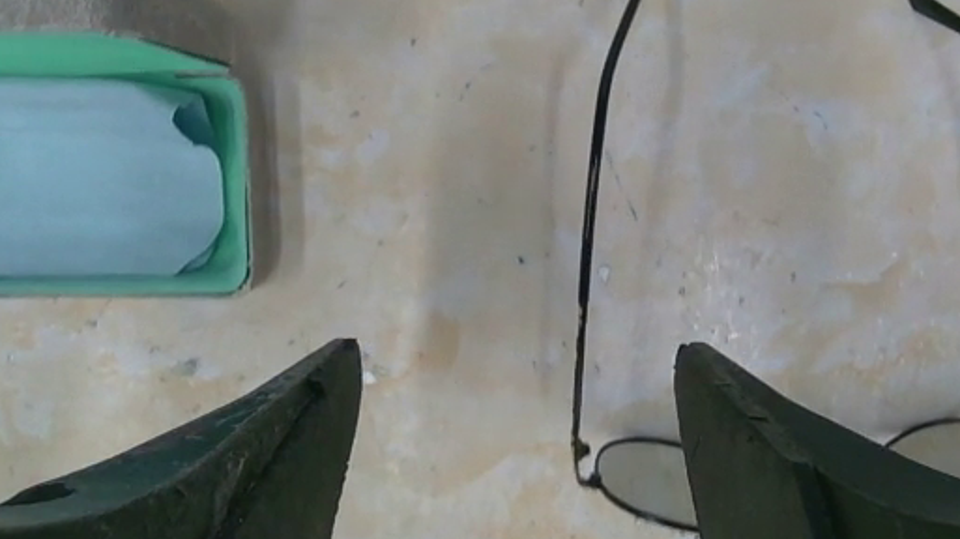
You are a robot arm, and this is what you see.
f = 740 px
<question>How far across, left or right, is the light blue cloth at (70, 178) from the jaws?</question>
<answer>It's 13.9 cm to the left.</answer>
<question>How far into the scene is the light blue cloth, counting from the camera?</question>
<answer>Looks like 22.3 cm.</answer>
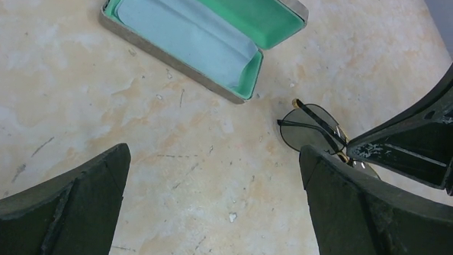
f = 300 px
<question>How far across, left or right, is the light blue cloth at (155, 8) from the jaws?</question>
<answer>It's 5.7 cm to the left.</answer>
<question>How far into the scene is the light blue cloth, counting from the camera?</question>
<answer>Looks like 28.3 cm.</answer>
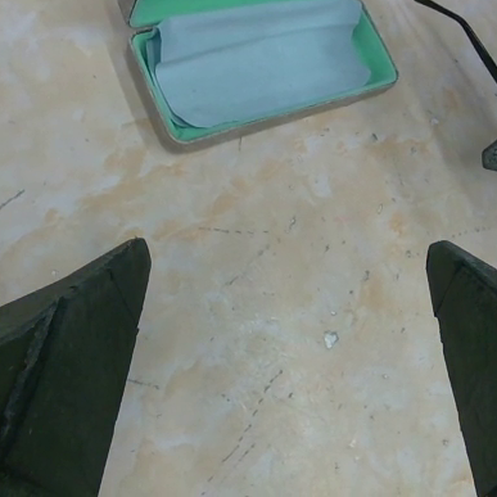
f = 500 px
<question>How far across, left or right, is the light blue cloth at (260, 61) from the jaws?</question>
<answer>It's 1.7 cm to the left.</answer>
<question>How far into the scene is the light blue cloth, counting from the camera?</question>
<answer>Looks like 29.1 cm.</answer>
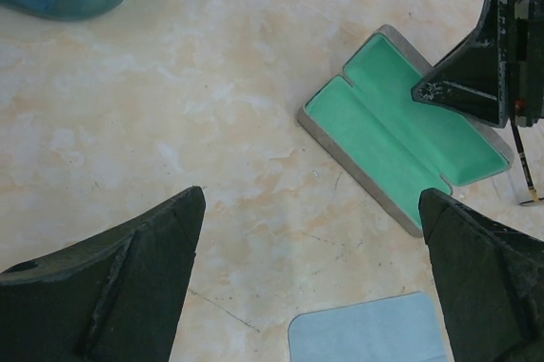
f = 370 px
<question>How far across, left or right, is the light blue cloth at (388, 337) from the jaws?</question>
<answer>It's 6.0 cm to the right.</answer>
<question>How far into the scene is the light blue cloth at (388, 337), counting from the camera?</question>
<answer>Looks like 28.8 cm.</answer>
